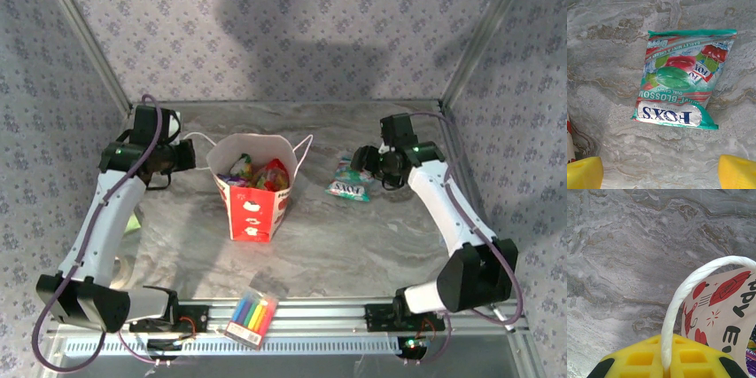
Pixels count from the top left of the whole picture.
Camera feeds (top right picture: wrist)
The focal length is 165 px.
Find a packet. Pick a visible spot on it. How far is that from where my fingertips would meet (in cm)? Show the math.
Where the fingertips would meet: at (660, 163), depth ~ 9.3 cm
Packet: at (683, 88), depth ~ 22.8 cm
Forward = object depth - fingertip depth = 22.8 - 9.3 = 13.5 cm
Right of the fingertips ~ 3.3 cm
Down from the fingertips ~ -5.3 cm
Distance = sqrt(forward**2 + right**2 + down**2) = sqrt(13.5**2 + 3.3**2 + (-5.3)**2) = 14.9 cm
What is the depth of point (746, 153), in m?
0.23
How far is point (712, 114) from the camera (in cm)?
25.0
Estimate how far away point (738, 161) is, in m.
0.08
